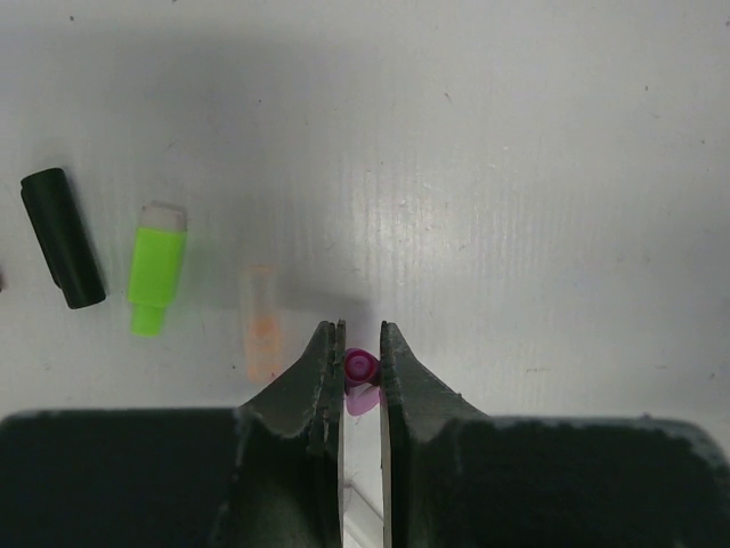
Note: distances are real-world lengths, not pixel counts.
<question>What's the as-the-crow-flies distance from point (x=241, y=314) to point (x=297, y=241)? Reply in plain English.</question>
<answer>3.2 cm</answer>
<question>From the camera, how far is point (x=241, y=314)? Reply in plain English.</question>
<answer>Depth: 15.5 cm.</answer>
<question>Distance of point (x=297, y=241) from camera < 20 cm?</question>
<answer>Yes</answer>
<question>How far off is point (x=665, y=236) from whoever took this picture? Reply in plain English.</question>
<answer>Depth: 17.7 cm.</answer>
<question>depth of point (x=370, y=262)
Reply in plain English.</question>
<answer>About 15.9 cm from the camera.</answer>
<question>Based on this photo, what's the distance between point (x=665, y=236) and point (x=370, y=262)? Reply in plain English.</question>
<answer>Estimated: 12.0 cm.</answer>
